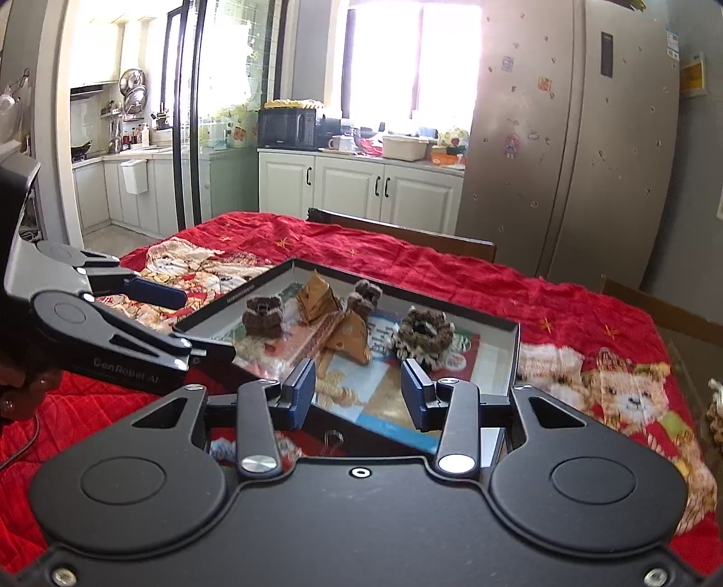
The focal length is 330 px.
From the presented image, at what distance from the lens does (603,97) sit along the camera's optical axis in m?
0.907

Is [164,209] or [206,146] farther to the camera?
[164,209]

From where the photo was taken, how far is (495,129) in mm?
1165

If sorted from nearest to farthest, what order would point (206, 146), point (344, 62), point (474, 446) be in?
point (474, 446) → point (206, 146) → point (344, 62)

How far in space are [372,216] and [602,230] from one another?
124.7 centimetres

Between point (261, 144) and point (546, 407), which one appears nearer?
point (546, 407)

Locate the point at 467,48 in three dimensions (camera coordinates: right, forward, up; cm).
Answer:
(69.7, 168.9, 150.6)

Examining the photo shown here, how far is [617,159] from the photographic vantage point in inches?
38.61

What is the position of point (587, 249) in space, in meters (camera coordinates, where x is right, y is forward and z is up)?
(0.956, 1.171, 0.143)

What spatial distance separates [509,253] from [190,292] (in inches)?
49.78

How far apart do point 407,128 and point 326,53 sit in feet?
2.764

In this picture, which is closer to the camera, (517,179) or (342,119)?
(517,179)

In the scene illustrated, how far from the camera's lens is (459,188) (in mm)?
1667

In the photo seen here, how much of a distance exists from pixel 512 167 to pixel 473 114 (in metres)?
0.267

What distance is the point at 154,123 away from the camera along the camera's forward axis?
293.7cm

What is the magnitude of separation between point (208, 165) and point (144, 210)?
46.28 inches

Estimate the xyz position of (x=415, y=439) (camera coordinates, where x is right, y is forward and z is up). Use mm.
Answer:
(47, 255, -128)

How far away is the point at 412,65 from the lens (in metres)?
1.897

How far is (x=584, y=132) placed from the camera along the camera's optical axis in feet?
3.304

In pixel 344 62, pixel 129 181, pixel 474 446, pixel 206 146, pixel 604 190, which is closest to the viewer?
pixel 474 446

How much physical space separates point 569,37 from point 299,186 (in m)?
1.734

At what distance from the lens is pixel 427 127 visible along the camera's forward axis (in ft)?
6.324

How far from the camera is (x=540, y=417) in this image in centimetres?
7.5
